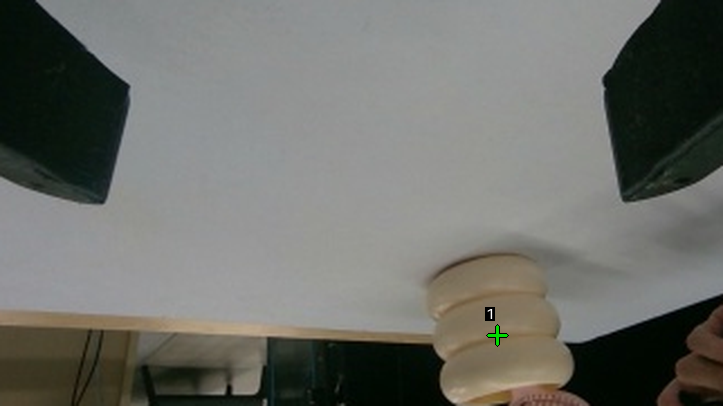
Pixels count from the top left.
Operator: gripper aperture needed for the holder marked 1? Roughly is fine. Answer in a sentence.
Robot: It measures about 10 centimeters.
